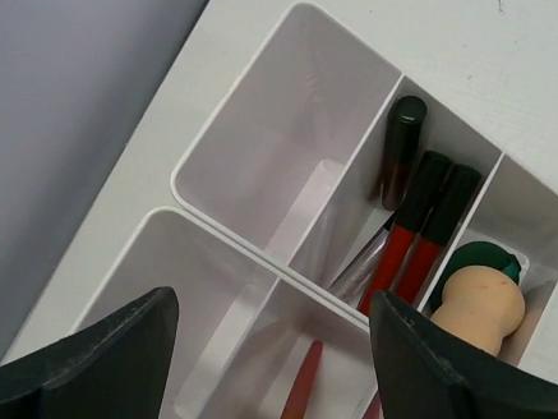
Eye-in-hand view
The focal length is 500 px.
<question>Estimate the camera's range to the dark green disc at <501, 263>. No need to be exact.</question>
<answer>0.25 m.</answer>
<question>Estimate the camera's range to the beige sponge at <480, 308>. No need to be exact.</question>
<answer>0.22 m.</answer>
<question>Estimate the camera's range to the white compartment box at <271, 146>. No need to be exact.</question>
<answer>0.24 m.</answer>
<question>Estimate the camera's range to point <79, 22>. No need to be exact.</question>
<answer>0.32 m.</answer>
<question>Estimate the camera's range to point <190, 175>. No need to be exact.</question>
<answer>0.19 m.</answer>
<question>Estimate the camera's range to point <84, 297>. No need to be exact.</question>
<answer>0.32 m.</answer>
